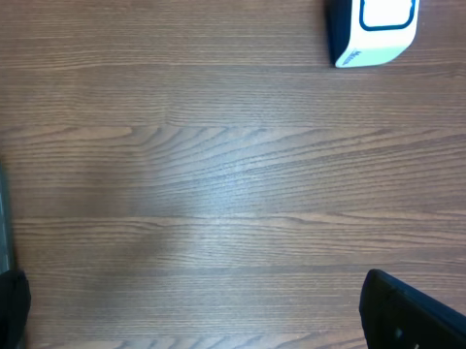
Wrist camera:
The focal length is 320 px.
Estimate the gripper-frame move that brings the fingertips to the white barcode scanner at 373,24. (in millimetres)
230 to the right, then 70 up, then 369 forward

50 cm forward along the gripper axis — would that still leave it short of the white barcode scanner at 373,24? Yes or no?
No.

